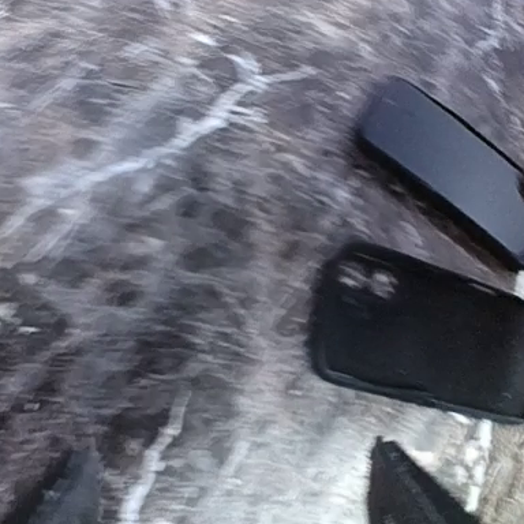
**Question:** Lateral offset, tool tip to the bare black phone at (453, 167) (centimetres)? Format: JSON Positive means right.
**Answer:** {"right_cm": 14.2}

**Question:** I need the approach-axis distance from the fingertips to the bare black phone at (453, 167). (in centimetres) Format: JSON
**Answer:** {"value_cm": 20.1}

